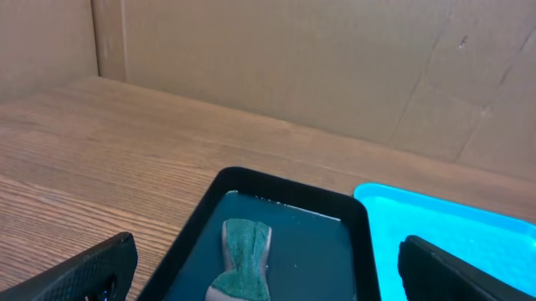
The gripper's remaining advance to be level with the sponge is 8.5 cm.
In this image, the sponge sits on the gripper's left.
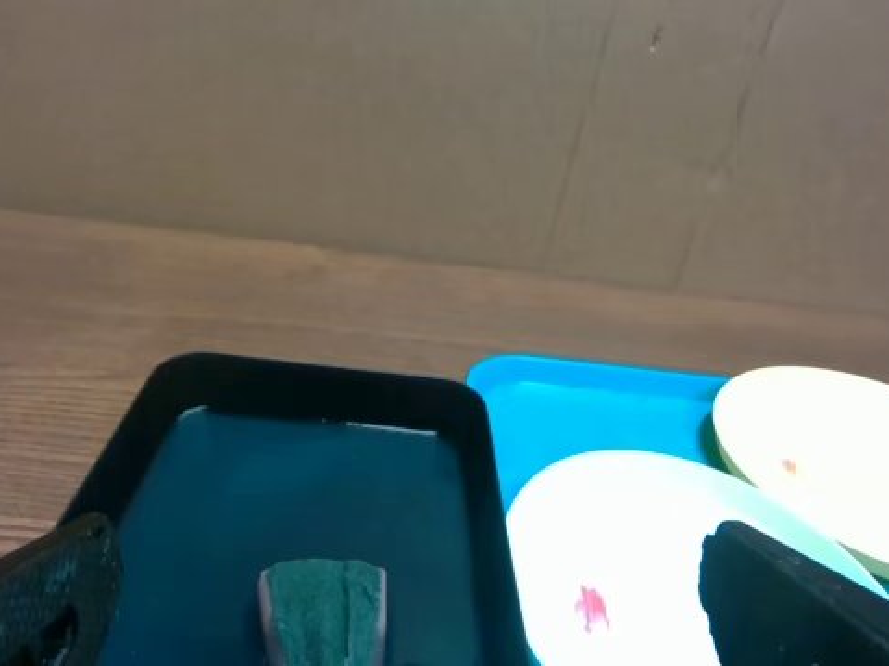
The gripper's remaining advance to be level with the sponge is 9.7 cm.
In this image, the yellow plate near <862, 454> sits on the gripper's right.
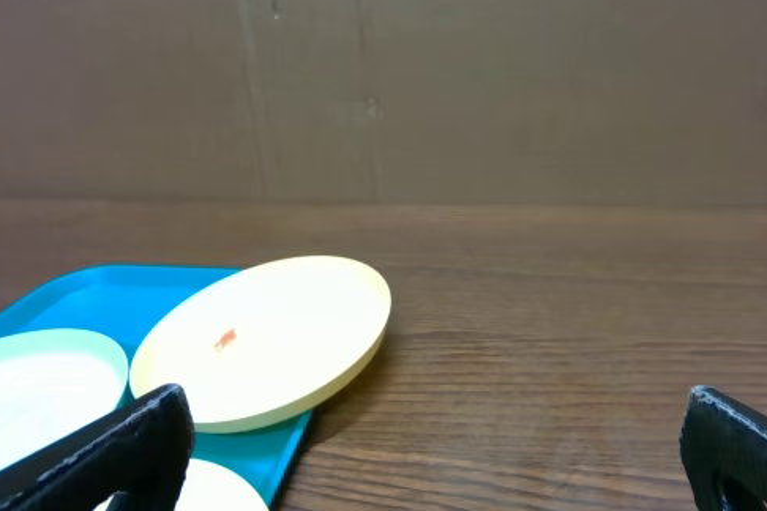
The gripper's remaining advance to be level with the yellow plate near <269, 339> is 24.9 cm.
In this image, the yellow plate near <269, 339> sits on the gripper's left.
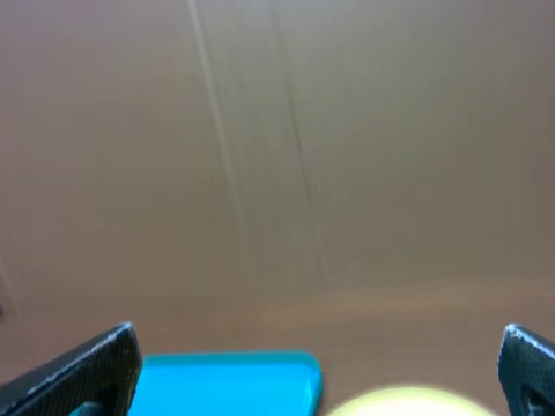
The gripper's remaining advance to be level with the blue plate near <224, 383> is 26.7 cm.
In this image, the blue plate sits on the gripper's left.
